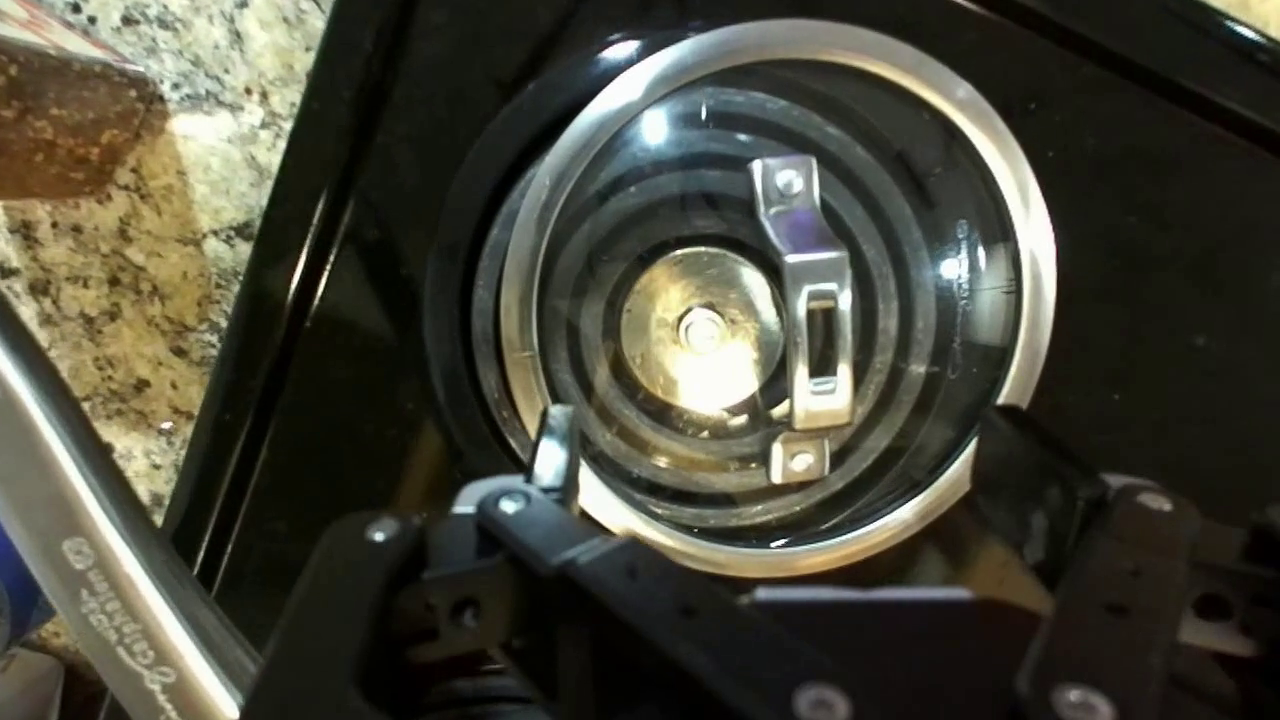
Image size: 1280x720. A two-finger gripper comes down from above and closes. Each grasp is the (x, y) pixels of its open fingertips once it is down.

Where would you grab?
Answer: [[730, 293], [863, 275]]

